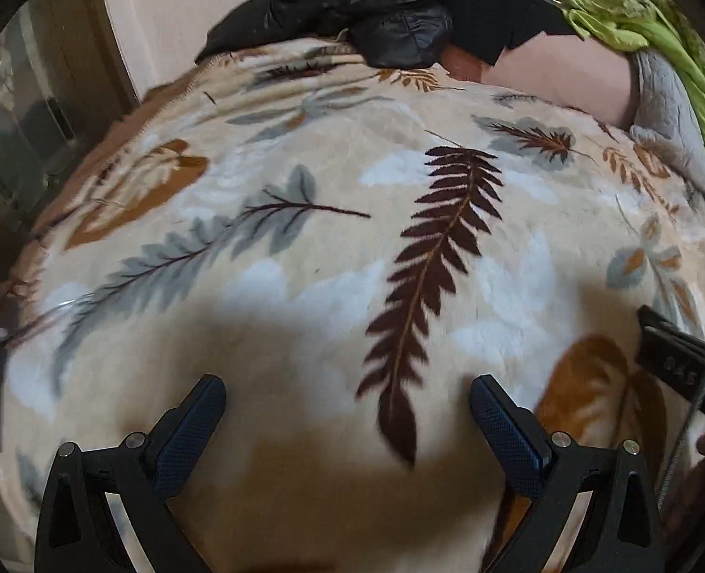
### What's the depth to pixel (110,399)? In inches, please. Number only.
4.0

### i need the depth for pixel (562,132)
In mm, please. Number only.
259

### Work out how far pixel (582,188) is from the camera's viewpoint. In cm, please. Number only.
19.2

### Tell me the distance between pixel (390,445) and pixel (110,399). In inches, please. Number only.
5.5

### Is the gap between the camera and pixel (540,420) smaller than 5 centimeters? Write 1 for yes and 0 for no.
0

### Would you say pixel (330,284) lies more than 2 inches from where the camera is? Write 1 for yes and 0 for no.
1

